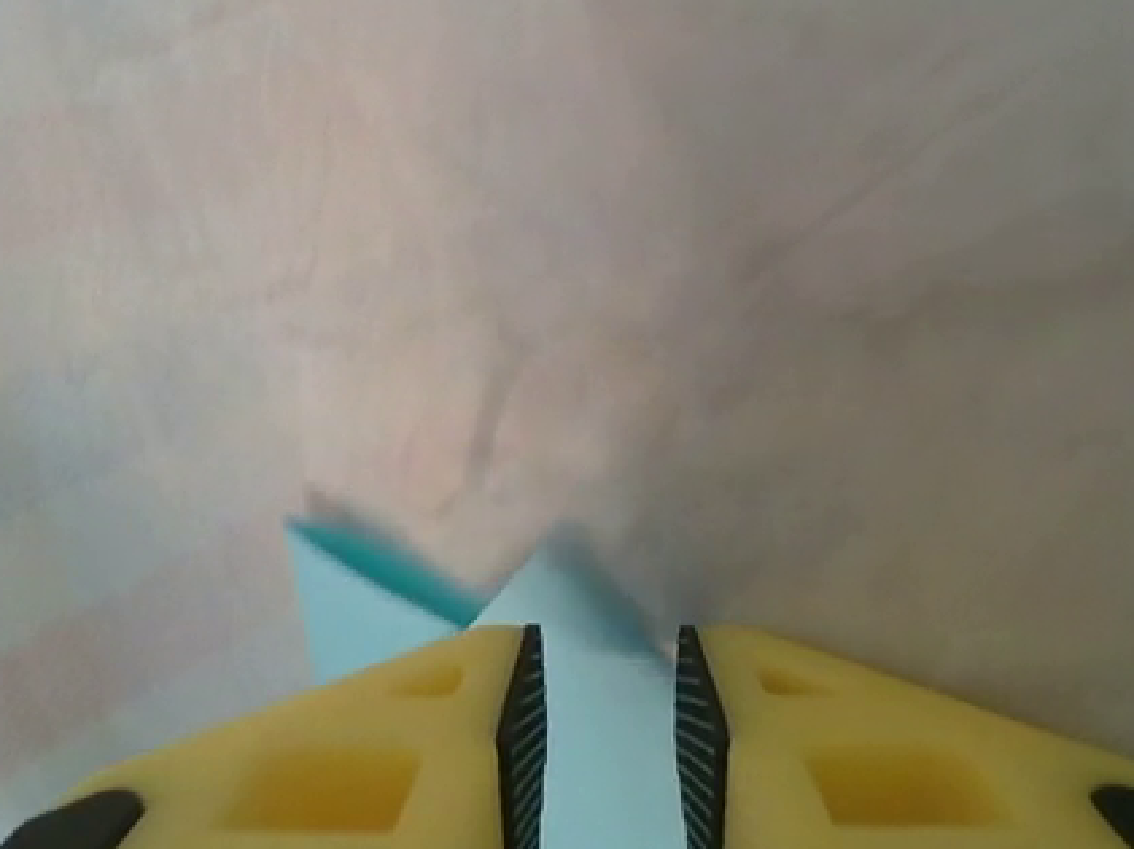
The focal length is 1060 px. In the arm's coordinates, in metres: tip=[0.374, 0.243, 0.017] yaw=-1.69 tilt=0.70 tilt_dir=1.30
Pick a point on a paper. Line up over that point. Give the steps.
Paper: pixel (359, 605)
Where the gripper would land: (651, 643)
Offset right in the picture: about -0.045 m
Offset up in the picture: about -0.018 m (as if seen from straight overhead; perspective puts the point's pixel above the landing spot)
Picture right, in the arm's axes = (cos(yaw), sin(yaw)) = (cos(-1.69), sin(-1.69)) = (-0.119, -0.993)
Picture up, in the arm's axes = (-sin(yaw), cos(yaw)) = (0.993, -0.119)
Move = offset right * picture right + offset up * picture up = -0.045 * (-0.119, -0.993) + (-0.018) * (0.993, -0.119) = (-0.013, 0.047) m
Target = tip + move = (0.374, 0.243) + (-0.013, 0.047) = (0.361, 0.290) m
Length of the move = sqrt((-0.013)^2 + 0.047^2) = 0.049 m
Lined up to begin with (within 0.02 m)? 0.049 >= 0.02, so no
